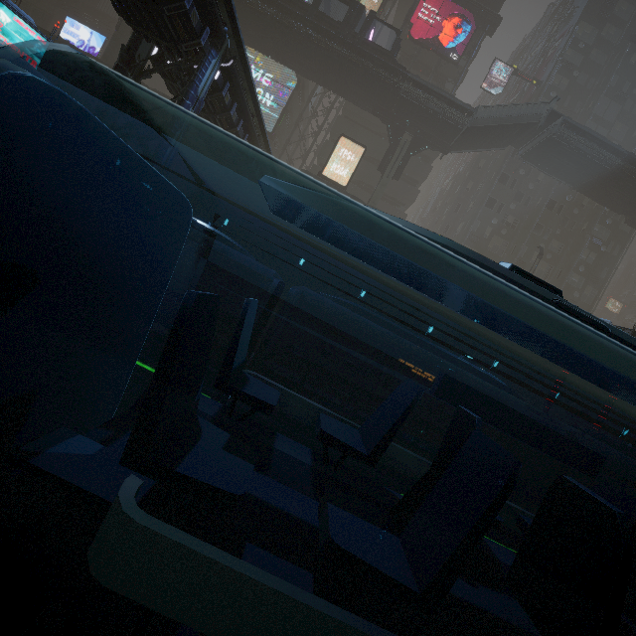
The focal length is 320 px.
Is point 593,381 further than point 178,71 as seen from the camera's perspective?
No

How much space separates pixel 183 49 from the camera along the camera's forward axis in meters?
10.9

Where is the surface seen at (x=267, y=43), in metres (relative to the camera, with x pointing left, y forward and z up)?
(4.41, 27.92, 24.13)

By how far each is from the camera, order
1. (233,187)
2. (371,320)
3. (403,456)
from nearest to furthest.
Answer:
(403,456) < (371,320) < (233,187)

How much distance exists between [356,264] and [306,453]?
76.0 feet

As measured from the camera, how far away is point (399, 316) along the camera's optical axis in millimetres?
25516

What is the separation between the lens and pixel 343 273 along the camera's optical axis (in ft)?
83.0

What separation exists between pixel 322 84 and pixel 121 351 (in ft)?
114

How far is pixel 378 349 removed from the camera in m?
9.94

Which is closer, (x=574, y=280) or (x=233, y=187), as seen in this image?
(x=233, y=187)

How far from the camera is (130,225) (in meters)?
2.20

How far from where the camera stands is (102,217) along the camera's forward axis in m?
1.92

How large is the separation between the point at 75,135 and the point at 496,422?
394 centimetres

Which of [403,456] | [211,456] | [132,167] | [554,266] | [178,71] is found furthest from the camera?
[554,266]

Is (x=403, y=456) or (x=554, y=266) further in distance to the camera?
(x=554, y=266)

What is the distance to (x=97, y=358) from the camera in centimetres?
263

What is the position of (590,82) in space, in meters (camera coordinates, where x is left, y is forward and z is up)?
(-31.20, 36.38, 26.88)

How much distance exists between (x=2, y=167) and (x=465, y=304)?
245 cm

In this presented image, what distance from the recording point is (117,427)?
212 cm

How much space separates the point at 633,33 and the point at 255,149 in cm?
4609

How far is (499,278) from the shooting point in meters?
1.84

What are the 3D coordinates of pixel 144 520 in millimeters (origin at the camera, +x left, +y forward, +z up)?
(558, 1023, -651)

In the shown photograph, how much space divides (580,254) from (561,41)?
2438 cm
